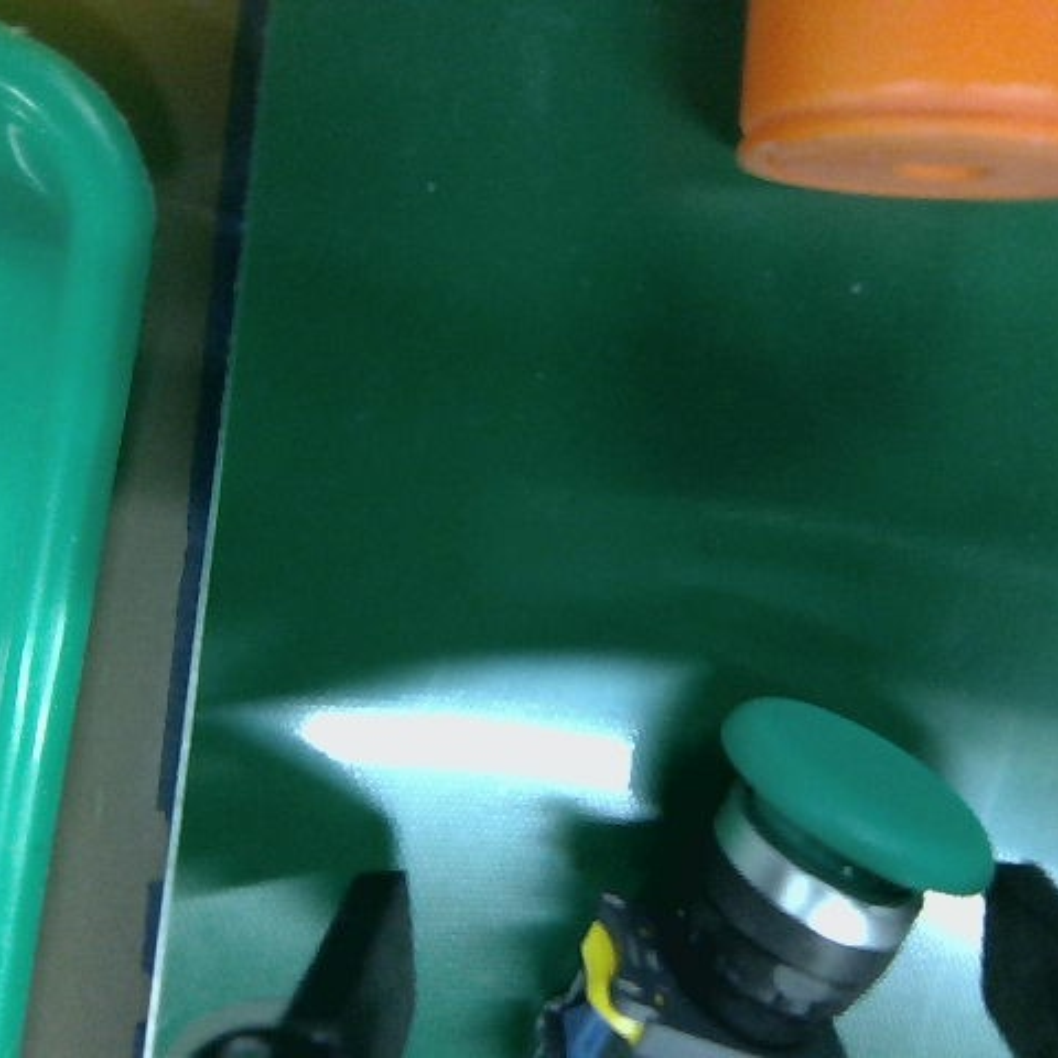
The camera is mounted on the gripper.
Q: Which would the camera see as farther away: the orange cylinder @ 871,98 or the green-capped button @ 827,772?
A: green-capped button
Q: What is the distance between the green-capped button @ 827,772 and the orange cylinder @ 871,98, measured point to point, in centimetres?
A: 8.1
